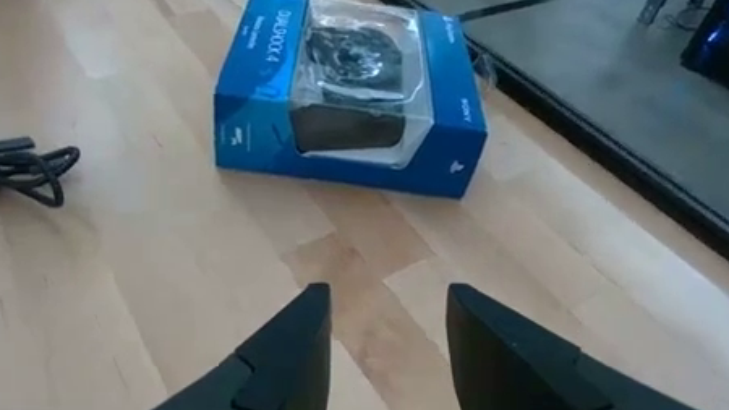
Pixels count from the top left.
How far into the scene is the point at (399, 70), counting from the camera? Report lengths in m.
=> 0.420 meters
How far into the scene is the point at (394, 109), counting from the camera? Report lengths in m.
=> 0.375 meters
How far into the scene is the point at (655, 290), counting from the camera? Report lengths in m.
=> 0.369 meters
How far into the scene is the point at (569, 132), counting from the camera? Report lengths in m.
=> 0.474 meters
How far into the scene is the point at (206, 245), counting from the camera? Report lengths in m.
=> 0.337 meters
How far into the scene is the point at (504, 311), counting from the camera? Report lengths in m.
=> 0.092 meters
